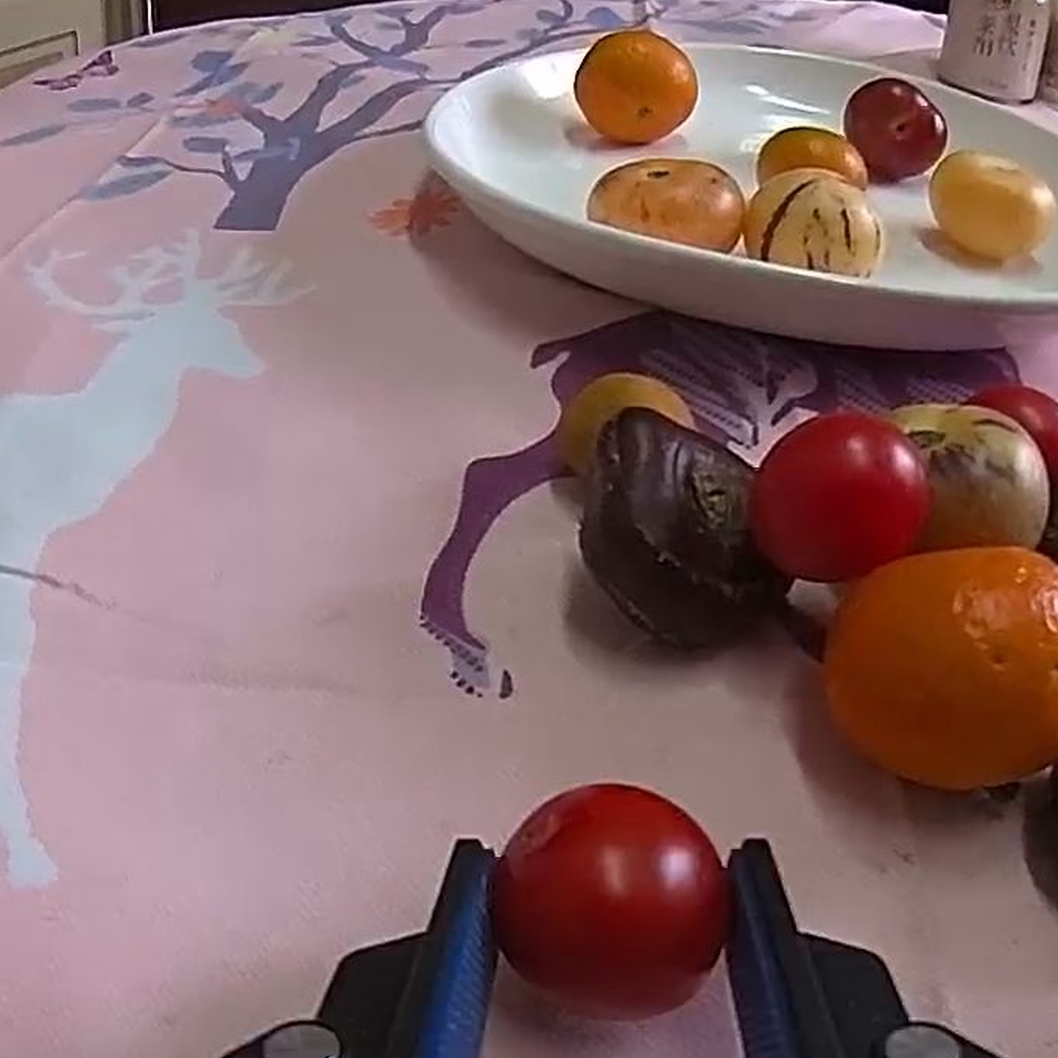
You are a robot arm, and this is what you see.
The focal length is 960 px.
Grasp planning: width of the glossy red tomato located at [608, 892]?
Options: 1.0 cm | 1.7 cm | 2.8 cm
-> 2.8 cm
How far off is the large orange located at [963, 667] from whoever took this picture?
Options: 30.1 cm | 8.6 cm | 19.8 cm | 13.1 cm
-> 13.1 cm
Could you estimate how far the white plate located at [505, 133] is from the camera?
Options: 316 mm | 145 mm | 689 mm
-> 316 mm
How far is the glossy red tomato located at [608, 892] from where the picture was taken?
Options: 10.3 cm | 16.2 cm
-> 10.3 cm
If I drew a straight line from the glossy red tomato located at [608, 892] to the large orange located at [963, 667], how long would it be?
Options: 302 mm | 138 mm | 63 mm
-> 63 mm
